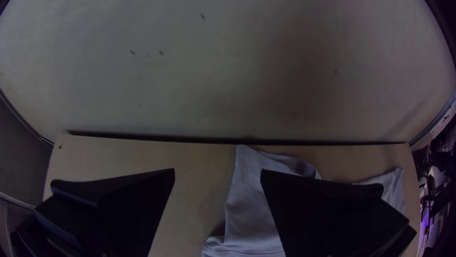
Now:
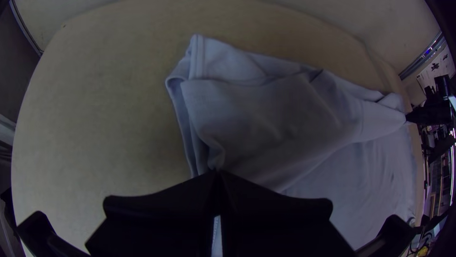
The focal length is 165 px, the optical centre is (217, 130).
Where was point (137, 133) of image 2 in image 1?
out of view
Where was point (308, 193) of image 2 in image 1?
out of view
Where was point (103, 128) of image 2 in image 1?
out of view
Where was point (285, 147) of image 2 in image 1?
out of view
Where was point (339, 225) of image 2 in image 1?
out of view
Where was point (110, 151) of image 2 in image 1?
out of view
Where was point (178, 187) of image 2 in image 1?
on the gripper
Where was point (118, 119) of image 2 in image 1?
out of view
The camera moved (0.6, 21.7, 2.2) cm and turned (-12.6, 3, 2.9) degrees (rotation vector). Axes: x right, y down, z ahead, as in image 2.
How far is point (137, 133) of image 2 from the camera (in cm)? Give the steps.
Same point in image 1: out of view, so can't triangulate
Estimated depth ≈ 12.9 cm
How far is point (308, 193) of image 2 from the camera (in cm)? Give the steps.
Same point in image 1: out of view, so can't triangulate
Estimated depth ≈ 13.3 cm
